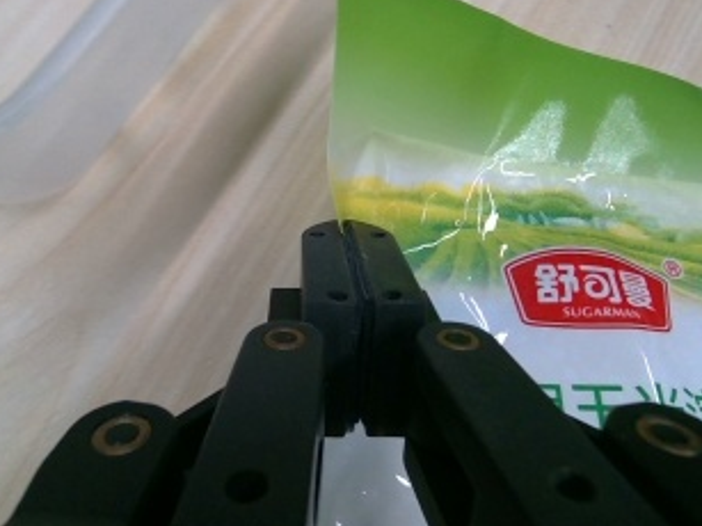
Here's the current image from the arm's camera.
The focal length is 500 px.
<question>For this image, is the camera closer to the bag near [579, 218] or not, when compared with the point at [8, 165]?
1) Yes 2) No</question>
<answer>2</answer>
